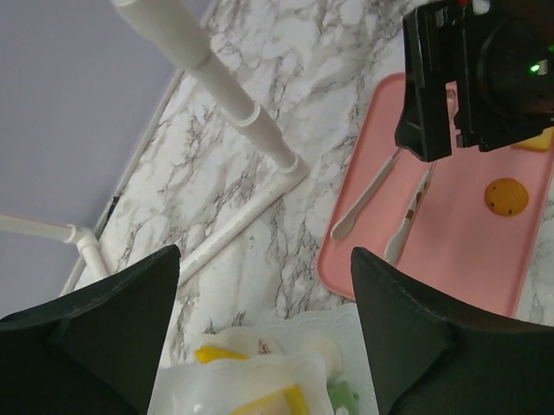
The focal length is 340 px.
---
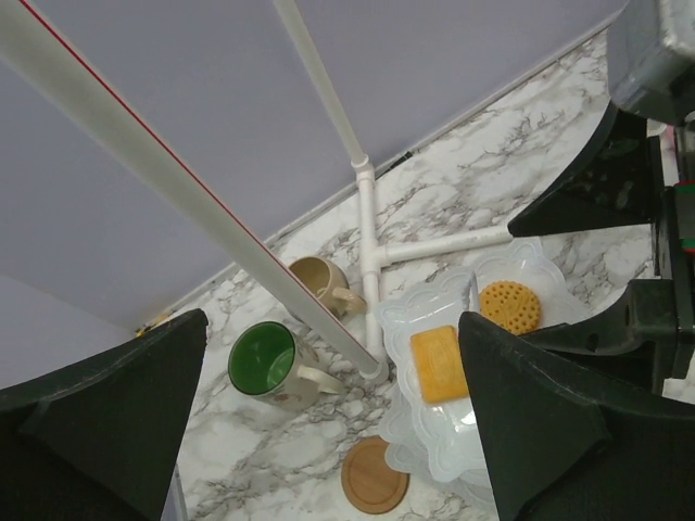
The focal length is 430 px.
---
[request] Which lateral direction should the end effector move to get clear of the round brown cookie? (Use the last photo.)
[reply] left
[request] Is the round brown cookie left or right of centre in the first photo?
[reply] right
